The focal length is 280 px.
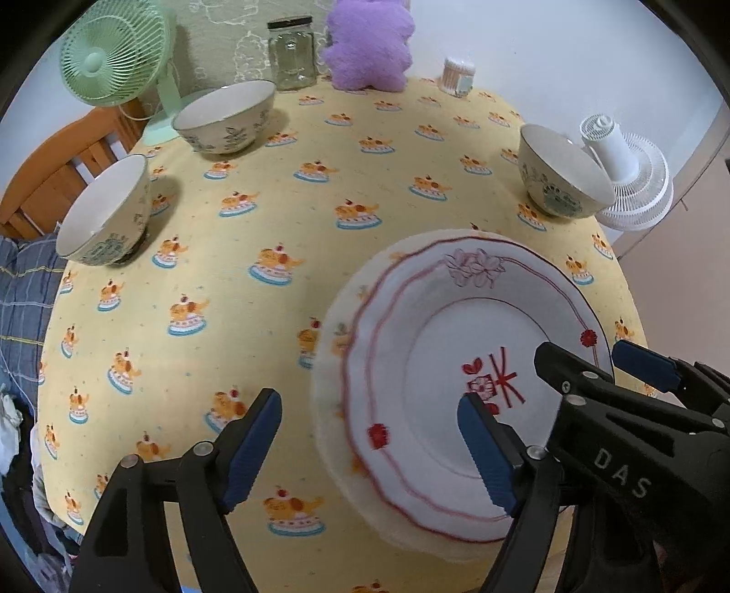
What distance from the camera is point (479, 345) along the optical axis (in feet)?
0.539

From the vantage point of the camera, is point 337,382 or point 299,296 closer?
point 337,382

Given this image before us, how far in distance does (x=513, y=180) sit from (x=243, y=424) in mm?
347

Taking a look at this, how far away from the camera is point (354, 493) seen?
116 millimetres

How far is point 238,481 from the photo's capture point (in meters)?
0.067

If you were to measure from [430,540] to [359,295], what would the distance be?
0.452 ft

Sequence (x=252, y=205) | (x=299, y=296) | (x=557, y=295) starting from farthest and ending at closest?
(x=252, y=205)
(x=299, y=296)
(x=557, y=295)

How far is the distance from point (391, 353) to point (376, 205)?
0.488 ft

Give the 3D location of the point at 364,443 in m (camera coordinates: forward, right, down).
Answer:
(0.119, -0.001, 0.057)

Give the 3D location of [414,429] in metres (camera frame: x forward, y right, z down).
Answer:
(0.144, 0.026, 0.061)

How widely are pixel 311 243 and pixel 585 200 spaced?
0.250 metres

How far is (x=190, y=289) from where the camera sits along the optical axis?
19.7 centimetres

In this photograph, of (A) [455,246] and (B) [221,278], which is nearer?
(A) [455,246]

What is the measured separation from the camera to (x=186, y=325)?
0.607 feet

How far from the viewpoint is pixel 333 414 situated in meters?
0.130

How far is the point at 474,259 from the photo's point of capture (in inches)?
6.40

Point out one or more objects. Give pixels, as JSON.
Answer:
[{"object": "green fan", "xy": [112, 54]}]

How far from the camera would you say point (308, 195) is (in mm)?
238
